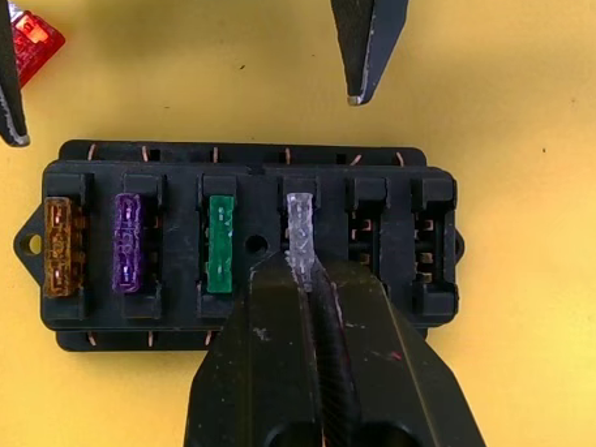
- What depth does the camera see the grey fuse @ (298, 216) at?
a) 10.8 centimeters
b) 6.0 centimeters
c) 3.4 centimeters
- a)
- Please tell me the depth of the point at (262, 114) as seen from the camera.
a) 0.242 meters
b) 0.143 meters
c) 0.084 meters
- b)
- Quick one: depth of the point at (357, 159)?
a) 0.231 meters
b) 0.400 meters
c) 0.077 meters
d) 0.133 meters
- d)
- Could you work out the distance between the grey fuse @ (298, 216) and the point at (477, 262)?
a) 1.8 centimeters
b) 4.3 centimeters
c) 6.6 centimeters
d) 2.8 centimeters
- c)
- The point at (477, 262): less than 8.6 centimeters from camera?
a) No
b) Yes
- a)
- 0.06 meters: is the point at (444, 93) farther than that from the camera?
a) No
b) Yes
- b)
